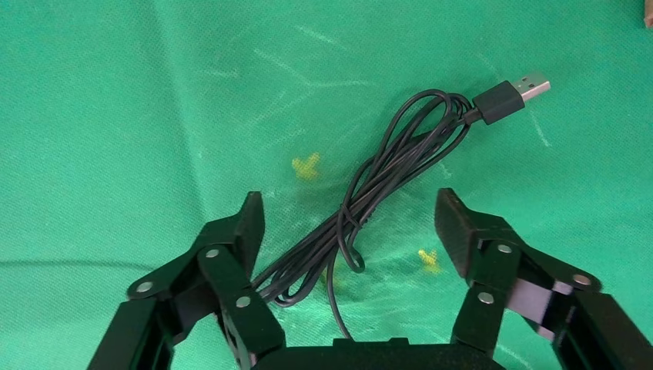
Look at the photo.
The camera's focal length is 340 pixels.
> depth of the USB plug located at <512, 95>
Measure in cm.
Estimated at 14.5 cm.
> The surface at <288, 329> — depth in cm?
It's 17.4 cm away.
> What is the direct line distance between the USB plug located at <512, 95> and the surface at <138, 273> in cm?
Looks like 19.3 cm.
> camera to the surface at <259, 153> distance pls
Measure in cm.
That's 15.9 cm.
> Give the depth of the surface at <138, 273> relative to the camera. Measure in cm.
Estimated at 16.4 cm.
